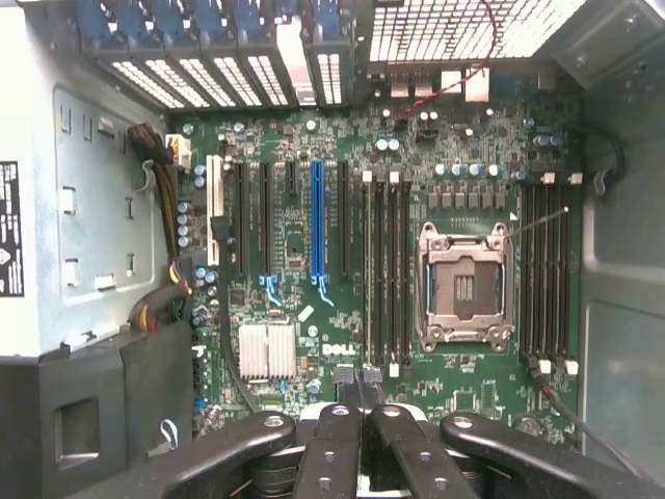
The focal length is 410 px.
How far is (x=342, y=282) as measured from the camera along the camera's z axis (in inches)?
13.17

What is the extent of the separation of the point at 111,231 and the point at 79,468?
135 millimetres

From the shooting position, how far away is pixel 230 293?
33.9cm

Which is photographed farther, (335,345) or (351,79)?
(335,345)

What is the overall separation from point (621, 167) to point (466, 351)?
0.175 metres

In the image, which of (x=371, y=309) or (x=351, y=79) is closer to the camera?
(x=351, y=79)

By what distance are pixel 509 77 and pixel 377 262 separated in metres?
0.175

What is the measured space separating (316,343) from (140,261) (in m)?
0.149

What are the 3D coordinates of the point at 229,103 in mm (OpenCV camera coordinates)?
(-79, -117, 314)

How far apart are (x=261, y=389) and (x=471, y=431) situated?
0.889 ft

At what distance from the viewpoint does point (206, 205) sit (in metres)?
0.331

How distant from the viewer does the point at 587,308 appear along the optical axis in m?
0.318

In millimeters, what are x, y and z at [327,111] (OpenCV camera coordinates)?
(-3, -115, 330)

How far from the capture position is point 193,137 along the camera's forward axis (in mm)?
335

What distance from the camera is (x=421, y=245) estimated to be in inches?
12.94

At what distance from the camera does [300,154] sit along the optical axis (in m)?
0.329

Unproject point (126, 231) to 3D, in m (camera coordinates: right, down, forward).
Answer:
(-0.139, -0.016, 0.276)

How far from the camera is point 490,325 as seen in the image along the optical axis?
32.7 cm

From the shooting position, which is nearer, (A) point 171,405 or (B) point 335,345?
(A) point 171,405

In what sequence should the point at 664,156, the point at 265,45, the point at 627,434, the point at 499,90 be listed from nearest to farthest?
the point at 265,45
the point at 664,156
the point at 627,434
the point at 499,90

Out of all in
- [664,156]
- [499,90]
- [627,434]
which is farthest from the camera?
[499,90]

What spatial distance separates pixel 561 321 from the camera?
0.323 meters
